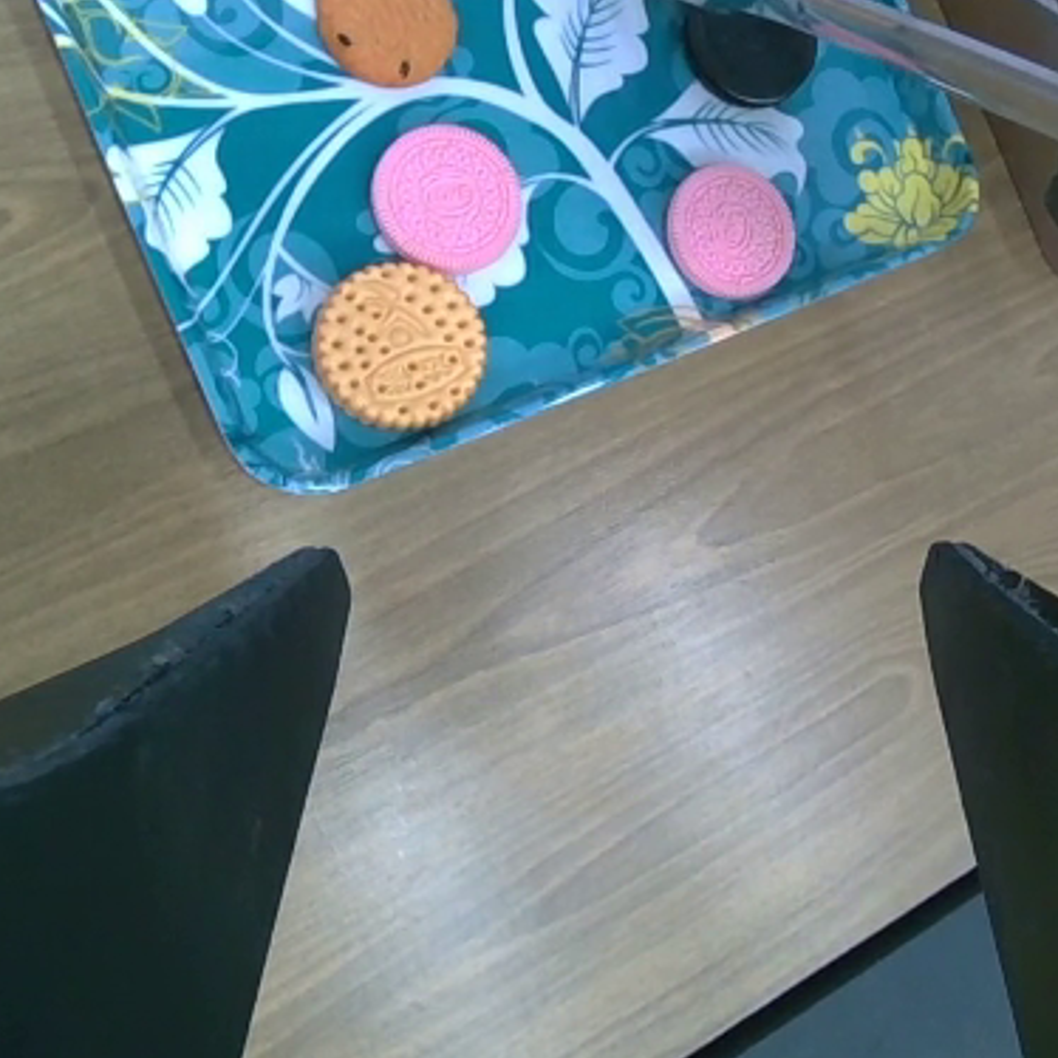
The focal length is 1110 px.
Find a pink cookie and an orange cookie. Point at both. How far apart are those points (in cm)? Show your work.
Pink cookie: pixel (448, 185), depth ≈ 32.5 cm
Orange cookie: pixel (386, 7), depth ≈ 32.3 cm
Offset in the image plane ≈ 5.5 cm
Depth offset = 32.5 - 32.3 = 0.2 cm
Total distance = sqrt(offset in the image plane^2 + depth offset^2) = sqrt(5.5^2 + 0.2^2) = 5.5 cm
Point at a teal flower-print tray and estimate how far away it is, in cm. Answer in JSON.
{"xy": [241, 142], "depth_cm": 31.0}
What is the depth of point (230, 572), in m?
0.298
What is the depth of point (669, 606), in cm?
34.3
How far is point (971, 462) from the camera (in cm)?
39.1
